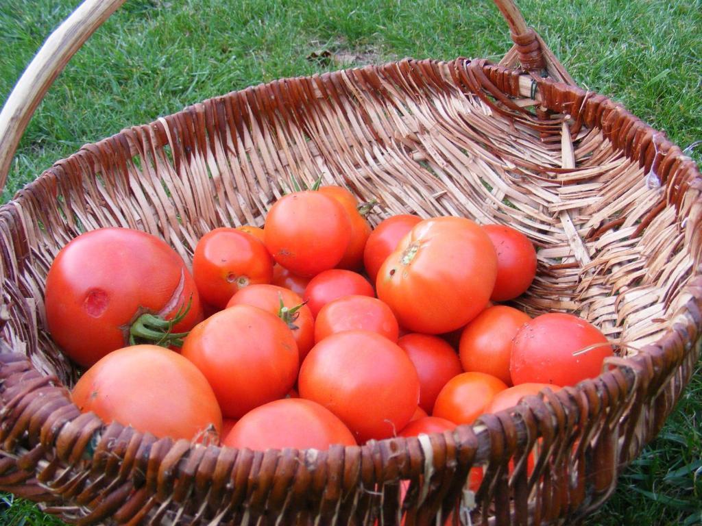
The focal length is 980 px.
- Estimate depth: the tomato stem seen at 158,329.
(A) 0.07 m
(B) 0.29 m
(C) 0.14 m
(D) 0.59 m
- (D)
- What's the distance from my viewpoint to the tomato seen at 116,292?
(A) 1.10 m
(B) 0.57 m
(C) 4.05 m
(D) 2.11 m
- (B)
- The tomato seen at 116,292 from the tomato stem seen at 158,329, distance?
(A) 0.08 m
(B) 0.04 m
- (B)
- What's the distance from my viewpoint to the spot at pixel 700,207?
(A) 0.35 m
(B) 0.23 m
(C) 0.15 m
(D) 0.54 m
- (D)
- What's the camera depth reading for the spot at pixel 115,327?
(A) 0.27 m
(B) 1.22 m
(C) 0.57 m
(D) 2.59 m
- (C)
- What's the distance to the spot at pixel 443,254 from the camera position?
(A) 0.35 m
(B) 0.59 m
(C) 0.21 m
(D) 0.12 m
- (B)
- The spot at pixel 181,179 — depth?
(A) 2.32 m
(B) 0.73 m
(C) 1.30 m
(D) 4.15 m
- (B)
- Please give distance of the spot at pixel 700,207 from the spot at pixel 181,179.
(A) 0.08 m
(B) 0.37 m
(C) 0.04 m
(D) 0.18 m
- (B)
